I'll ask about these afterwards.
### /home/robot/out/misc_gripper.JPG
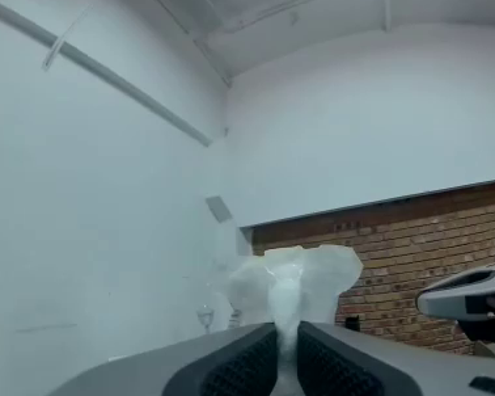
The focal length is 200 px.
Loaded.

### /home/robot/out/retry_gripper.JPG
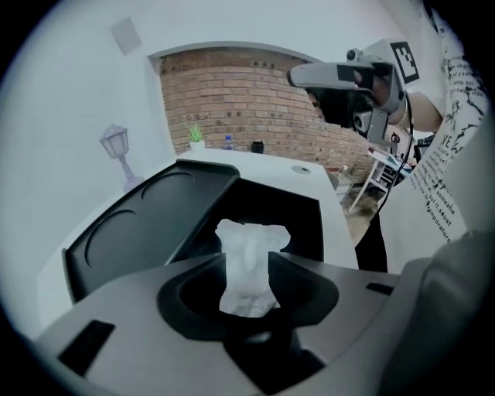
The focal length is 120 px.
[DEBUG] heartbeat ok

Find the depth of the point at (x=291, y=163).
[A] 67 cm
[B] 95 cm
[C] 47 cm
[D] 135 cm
[C] 47 cm
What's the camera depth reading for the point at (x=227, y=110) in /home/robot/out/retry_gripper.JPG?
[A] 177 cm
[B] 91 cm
[B] 91 cm
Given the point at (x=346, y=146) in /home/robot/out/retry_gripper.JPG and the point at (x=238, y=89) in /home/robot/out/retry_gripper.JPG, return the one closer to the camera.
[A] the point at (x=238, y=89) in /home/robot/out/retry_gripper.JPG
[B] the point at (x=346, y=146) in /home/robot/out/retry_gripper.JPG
[A] the point at (x=238, y=89) in /home/robot/out/retry_gripper.JPG
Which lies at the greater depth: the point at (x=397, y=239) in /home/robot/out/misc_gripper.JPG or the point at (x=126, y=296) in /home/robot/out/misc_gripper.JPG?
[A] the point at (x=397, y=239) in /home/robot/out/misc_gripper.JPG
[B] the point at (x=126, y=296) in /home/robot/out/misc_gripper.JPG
[A] the point at (x=397, y=239) in /home/robot/out/misc_gripper.JPG
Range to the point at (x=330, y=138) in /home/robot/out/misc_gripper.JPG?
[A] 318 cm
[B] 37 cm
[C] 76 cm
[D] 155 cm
[D] 155 cm
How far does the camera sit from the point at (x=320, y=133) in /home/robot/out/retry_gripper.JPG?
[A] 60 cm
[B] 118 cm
[B] 118 cm
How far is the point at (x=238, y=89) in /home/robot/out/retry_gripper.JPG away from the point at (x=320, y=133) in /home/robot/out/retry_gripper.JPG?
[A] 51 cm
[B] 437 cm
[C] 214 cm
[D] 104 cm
[D] 104 cm
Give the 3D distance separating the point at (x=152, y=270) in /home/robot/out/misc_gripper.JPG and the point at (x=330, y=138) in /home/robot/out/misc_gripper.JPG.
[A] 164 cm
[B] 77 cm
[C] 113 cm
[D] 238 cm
[A] 164 cm
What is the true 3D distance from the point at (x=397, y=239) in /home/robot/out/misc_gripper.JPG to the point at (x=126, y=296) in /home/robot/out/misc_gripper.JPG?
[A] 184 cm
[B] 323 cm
[A] 184 cm
